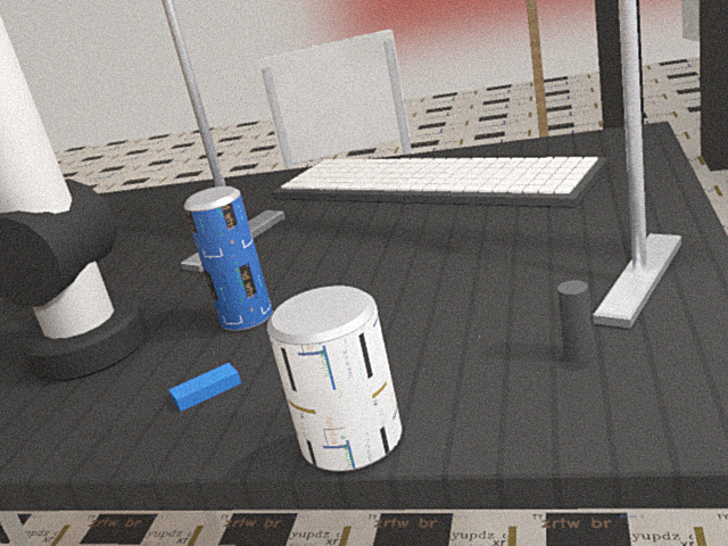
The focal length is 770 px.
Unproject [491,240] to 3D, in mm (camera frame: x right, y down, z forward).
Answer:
(138, -35, 832)

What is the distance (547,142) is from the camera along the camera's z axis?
1.10 m

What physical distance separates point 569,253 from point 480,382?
23.1 cm

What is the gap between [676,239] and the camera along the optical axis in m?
0.72

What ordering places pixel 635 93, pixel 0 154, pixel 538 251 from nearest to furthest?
pixel 635 93
pixel 0 154
pixel 538 251

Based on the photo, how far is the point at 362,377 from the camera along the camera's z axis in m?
0.50

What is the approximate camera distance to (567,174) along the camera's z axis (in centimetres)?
91.9

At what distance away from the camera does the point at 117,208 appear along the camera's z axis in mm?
1214

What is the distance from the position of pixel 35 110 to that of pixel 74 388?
0.829 feet

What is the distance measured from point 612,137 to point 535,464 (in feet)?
2.24

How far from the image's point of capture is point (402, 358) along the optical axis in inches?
25.61

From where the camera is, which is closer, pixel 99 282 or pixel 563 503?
pixel 563 503

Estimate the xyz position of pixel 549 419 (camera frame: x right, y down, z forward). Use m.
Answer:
(0.130, 0.102, 0.541)

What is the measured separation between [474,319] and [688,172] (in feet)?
1.26

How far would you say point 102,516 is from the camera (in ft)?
6.14

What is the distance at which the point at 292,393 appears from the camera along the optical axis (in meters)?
0.51

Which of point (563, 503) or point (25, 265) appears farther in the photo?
point (25, 265)
